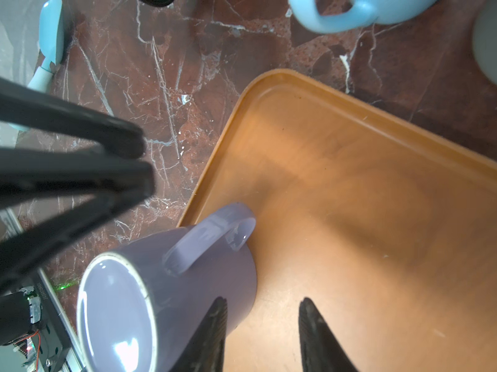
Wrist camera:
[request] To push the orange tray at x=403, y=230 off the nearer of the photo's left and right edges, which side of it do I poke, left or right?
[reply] Left.
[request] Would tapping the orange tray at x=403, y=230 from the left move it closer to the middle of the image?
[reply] No.
